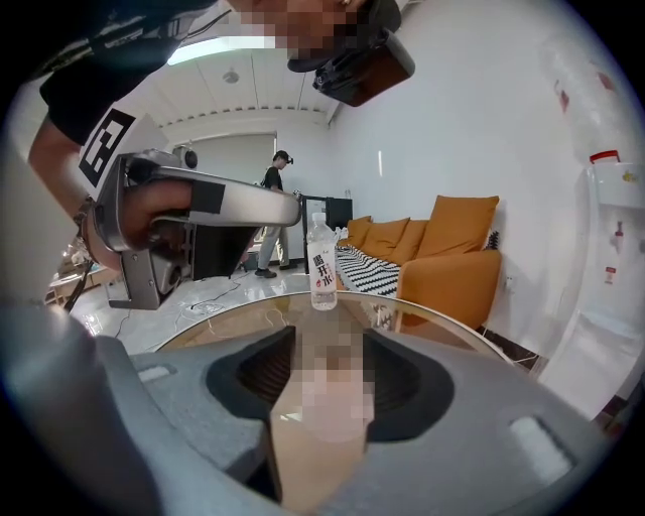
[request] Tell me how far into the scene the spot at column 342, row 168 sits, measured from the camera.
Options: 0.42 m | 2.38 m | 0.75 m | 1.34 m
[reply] 2.38 m
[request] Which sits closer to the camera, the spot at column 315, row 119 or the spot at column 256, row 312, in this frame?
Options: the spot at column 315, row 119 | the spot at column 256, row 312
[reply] the spot at column 256, row 312
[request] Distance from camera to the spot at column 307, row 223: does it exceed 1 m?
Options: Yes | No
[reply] Yes
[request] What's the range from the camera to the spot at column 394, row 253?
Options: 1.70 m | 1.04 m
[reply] 1.04 m
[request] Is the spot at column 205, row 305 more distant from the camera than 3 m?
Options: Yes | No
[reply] No
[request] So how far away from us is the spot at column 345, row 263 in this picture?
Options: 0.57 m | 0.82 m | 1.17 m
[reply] 1.17 m
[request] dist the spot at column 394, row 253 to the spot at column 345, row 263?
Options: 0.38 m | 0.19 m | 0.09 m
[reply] 0.38 m
